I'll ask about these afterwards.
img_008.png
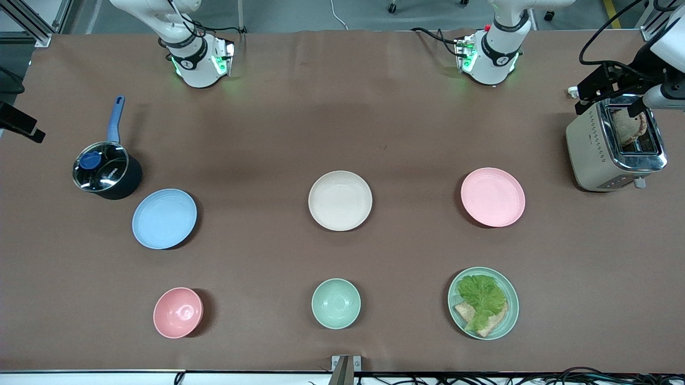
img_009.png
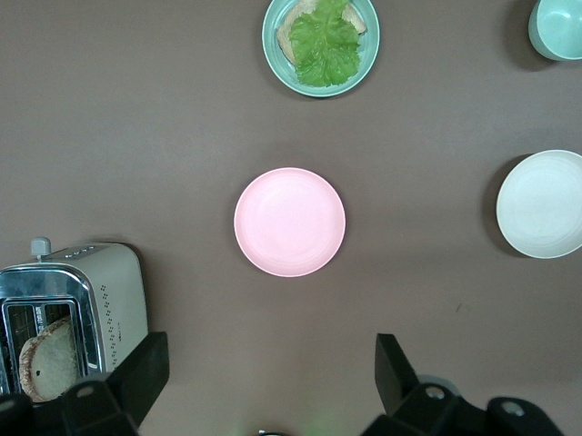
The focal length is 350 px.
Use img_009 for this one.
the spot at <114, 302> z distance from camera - 21.6 inches
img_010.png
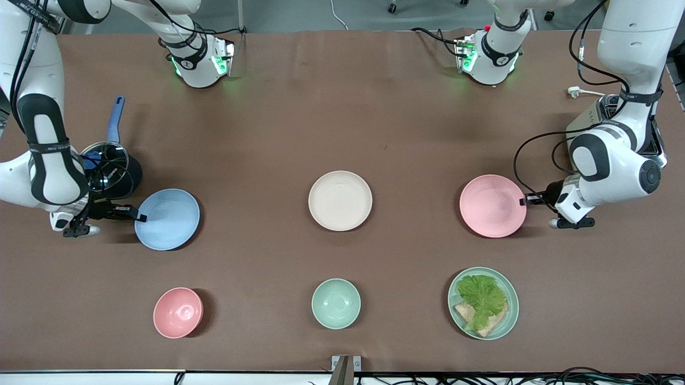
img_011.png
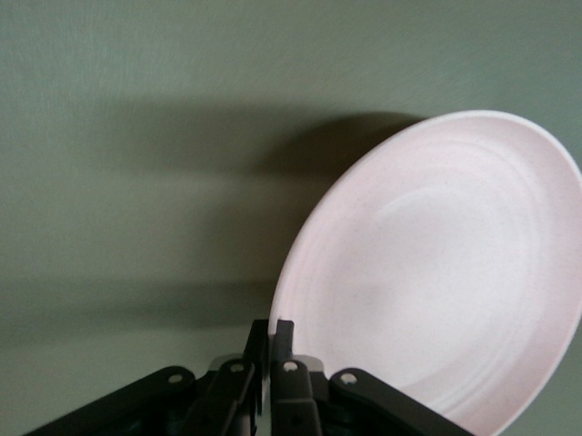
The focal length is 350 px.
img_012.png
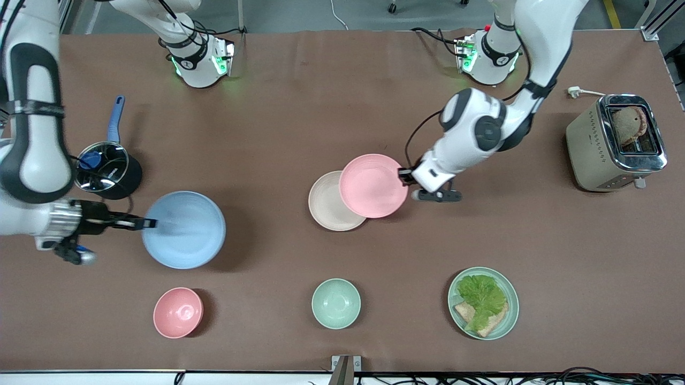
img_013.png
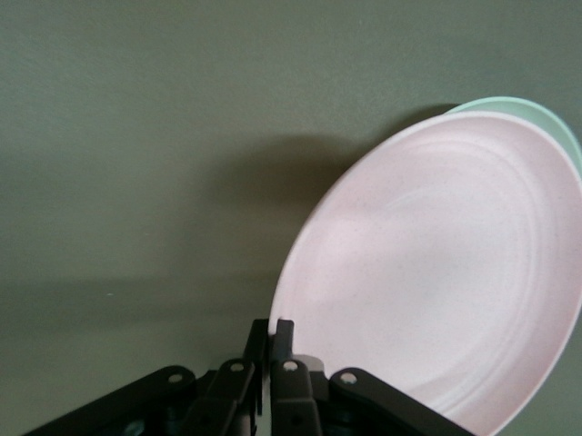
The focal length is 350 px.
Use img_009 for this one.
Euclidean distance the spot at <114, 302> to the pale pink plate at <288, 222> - 12.5 inches
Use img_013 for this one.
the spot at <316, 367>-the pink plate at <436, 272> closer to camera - the spot at <316, 367>
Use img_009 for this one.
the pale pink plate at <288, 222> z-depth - 25.7 inches
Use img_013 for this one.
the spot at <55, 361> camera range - 8.9 inches
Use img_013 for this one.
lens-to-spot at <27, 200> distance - 7.9 inches
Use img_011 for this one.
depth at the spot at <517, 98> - 7.8 inches
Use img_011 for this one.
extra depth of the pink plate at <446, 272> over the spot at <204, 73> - 1.9 inches
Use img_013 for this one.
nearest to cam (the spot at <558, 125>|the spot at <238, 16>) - the spot at <238, 16>
